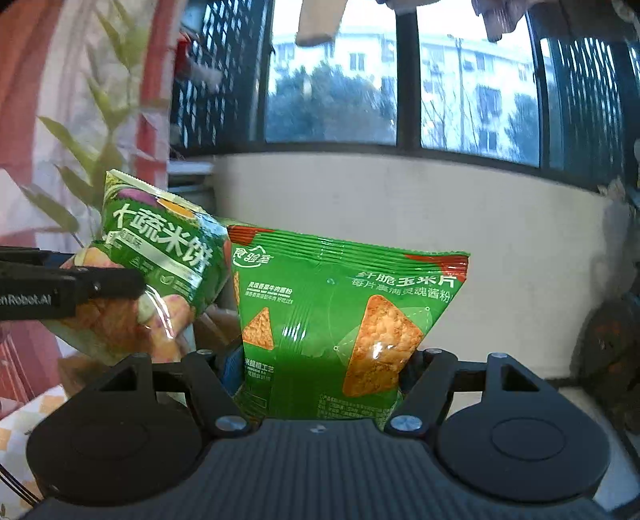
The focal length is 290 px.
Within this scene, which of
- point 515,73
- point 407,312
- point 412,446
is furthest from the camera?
point 515,73

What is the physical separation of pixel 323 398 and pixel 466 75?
1.577 m

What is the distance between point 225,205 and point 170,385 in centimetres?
139.3

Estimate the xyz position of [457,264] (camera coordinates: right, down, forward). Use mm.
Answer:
(53, 0, 106)

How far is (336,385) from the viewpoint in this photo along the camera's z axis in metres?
0.106

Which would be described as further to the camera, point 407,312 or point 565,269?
point 565,269

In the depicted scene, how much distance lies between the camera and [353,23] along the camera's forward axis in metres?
1.157

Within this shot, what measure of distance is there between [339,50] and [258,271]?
1549 mm

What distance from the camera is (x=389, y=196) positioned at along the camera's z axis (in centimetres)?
121.5

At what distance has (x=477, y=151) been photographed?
119.8cm

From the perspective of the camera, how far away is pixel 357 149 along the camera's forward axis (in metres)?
1.276

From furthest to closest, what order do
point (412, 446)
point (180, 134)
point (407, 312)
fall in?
point (180, 134), point (407, 312), point (412, 446)

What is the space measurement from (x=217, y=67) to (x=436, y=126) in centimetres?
125.1

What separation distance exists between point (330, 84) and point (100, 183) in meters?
1.186

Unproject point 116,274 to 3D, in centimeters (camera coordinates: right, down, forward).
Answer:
(-11.3, 0.5, 13.9)

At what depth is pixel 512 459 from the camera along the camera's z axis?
3.9 cm

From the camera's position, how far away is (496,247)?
1.153 m

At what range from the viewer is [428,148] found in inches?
49.10

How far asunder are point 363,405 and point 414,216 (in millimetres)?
1199

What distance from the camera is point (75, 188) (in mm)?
433

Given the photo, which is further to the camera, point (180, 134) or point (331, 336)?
point (180, 134)

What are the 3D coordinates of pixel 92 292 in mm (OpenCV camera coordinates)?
(-115, 14, 119)

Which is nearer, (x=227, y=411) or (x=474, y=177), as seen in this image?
(x=227, y=411)
